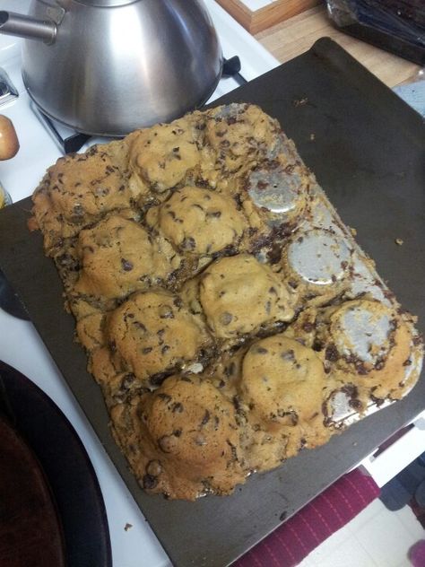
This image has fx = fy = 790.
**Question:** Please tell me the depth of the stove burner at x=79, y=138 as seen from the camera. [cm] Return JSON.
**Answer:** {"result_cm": 81.7}

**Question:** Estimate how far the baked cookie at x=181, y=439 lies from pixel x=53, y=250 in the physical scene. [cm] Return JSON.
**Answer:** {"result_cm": 21.9}

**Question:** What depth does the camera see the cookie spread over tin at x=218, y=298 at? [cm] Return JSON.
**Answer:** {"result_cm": 66.4}

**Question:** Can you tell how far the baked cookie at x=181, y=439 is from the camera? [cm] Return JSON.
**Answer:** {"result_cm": 61.5}

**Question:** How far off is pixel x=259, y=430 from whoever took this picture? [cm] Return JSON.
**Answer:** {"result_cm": 64.1}

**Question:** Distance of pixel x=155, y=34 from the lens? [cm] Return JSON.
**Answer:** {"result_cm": 74.3}

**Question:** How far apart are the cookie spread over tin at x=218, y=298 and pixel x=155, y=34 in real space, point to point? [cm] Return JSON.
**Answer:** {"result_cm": 26.5}

